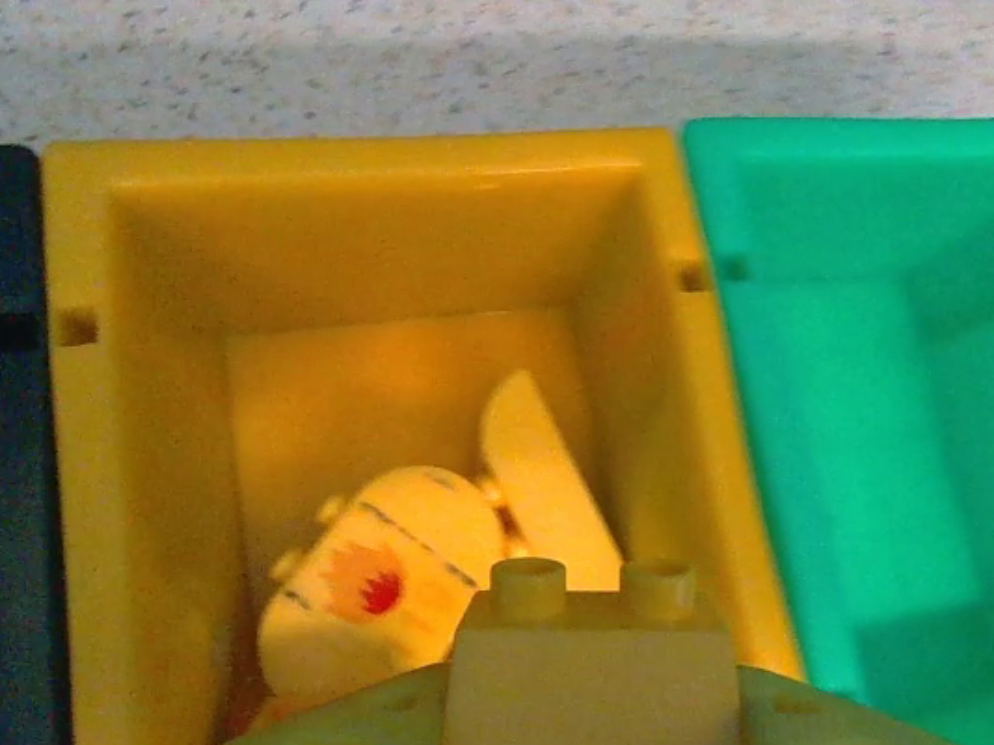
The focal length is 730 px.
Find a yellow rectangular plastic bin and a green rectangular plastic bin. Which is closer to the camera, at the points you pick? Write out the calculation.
Yellow rectangular plastic bin: at (291, 319), depth ≈ 19.1 cm
Green rectangular plastic bin: at (944, 291), depth ≈ 23.1 cm
Depths: 19.1 < 23.1
Closer to the camera: yellow rectangular plastic bin
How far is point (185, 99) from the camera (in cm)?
21.2
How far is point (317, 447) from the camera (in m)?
0.197
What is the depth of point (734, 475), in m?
0.143
